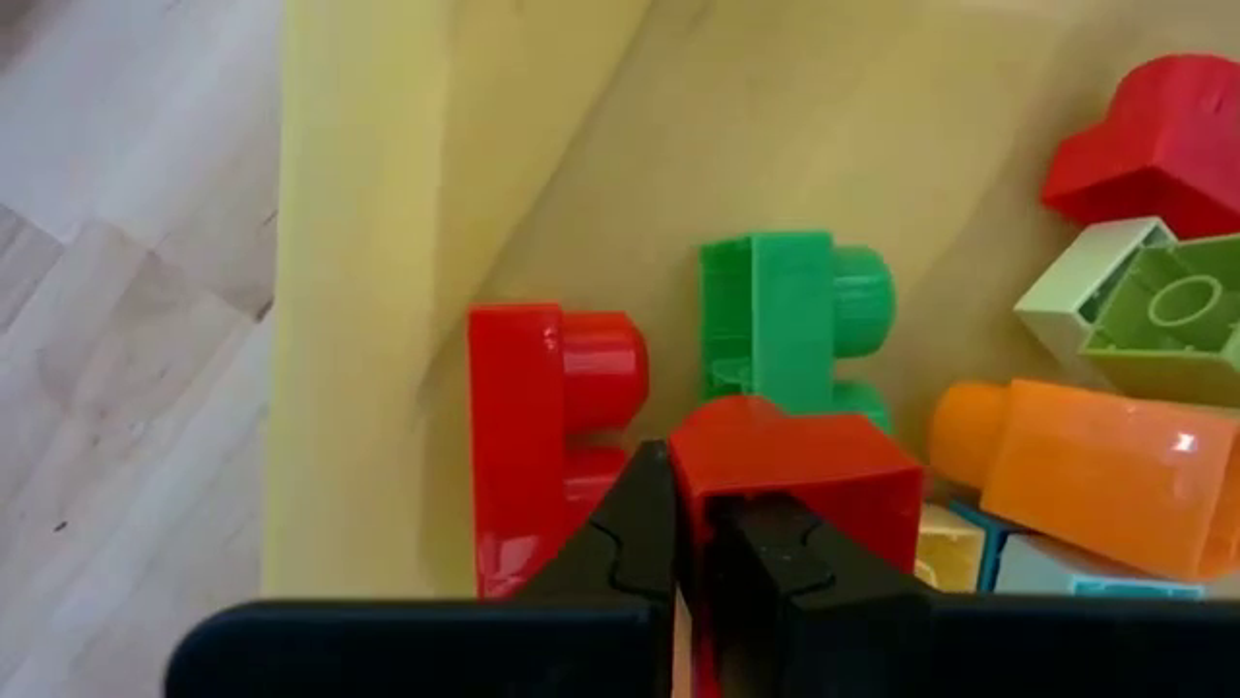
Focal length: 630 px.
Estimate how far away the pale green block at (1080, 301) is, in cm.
16.1
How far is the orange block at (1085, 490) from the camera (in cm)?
13.3
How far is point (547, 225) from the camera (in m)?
0.159
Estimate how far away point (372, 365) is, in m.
0.157
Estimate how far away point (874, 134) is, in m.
0.167
